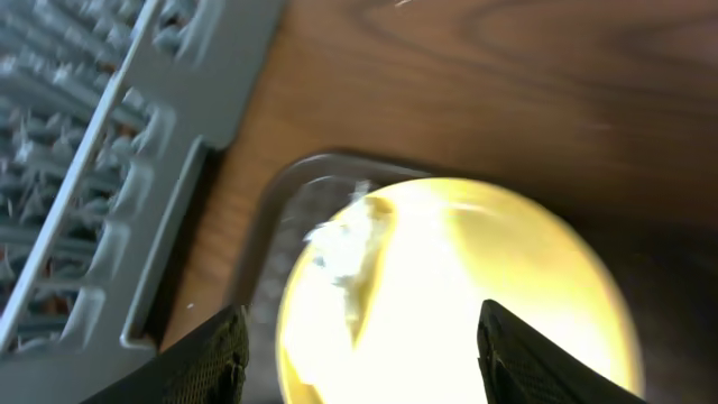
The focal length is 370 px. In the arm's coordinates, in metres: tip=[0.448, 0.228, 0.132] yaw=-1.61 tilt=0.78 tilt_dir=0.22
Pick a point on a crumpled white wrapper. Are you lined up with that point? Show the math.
Crumpled white wrapper: at (342, 236)
Where the gripper would land if it went straight down: (410, 326)
Offset right in the image ≈ -0.035 m
Offset up in the image ≈ 0.052 m
Image right, in the arm's axes = (cos(yaw), sin(yaw)) = (cos(-1.61), sin(-1.61)) = (-0.039, -0.999)
Image up, in the arm's axes = (-sin(yaw), cos(yaw)) = (0.999, -0.039)
Move = offset right × image right + offset up × image up = -0.035 × (-0.039, -0.999) + 0.052 × (0.999, -0.039) = (0.053, 0.033) m
New position = tip + move = (0.448, 0.228) + (0.053, 0.033) = (0.501, 0.261) m
Length of the move = √(0.053² + 0.033²) = 0.062 m
Lined up (within 0.02 m)? 0.062 ≥ 0.02, so no
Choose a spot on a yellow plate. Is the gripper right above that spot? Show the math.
Yellow plate: at (471, 279)
Where the gripper would land if it went straight down: (410, 326)
Offset right in the image ≈ 0.038 m
Offset up in the image ≈ 0.028 m
Image right, in the arm's axes = (cos(yaw), sin(yaw)) = (cos(-1.61), sin(-1.61)) = (-0.039, -0.999)
Image up, in the arm's axes = (-sin(yaw), cos(yaw)) = (0.999, -0.039)
Move = offset right × image right + offset up × image up = 0.038 × (-0.039, -0.999) + 0.028 × (0.999, -0.039) = (0.026, -0.039) m
New position = tip + move = (0.448, 0.228) + (0.026, -0.039) = (0.474, 0.189) m
Length of the move = √(0.026² + (-0.039)²) = 0.047 m
Lined up (within 0.02 m)? 0.047 ≥ 0.02, so no
